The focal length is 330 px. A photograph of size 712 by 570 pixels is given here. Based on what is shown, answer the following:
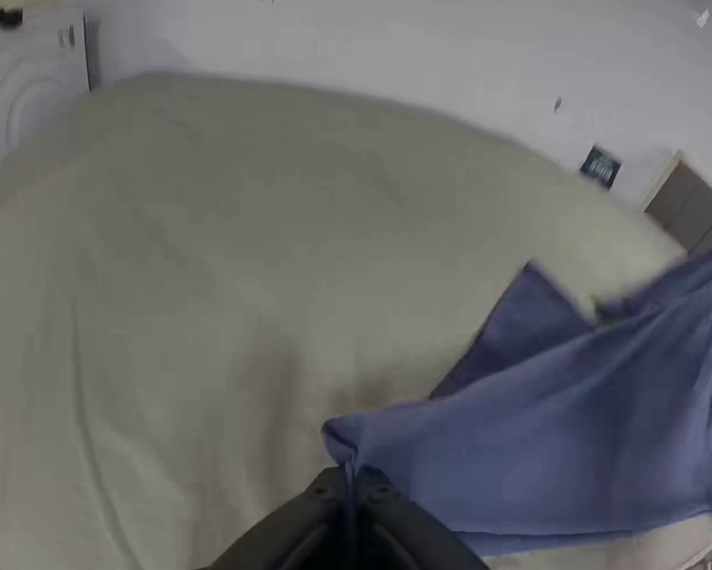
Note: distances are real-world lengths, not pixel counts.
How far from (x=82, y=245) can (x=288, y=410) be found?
288mm

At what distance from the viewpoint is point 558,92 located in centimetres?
86.9

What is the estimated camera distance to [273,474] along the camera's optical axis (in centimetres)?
18.5

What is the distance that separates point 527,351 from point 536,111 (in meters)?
1.027

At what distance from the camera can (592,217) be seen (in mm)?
668

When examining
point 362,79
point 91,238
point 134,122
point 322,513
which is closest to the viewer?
point 322,513

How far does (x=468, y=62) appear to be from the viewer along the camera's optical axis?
0.853m

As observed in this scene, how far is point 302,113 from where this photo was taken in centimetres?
61.3

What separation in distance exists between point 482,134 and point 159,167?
82.6cm

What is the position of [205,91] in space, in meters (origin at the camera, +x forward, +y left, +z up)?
(0.656, 0.352, 0.478)

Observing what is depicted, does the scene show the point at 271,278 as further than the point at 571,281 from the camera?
No

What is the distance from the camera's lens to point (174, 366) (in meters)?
0.218

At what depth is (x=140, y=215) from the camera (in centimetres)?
31.8

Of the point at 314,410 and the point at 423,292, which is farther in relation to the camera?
the point at 423,292

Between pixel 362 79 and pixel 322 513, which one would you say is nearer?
pixel 322 513

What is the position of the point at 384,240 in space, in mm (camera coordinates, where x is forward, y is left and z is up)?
(366, -32, 51)

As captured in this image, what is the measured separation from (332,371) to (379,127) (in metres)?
0.565

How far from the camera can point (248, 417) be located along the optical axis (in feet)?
0.678

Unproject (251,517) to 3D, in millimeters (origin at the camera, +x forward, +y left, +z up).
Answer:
(163, 67, -143)

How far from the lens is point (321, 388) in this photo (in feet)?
0.766

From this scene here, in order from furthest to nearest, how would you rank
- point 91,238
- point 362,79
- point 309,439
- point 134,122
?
point 362,79
point 134,122
point 91,238
point 309,439

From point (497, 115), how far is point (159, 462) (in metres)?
1.216

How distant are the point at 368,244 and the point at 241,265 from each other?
5.33 inches
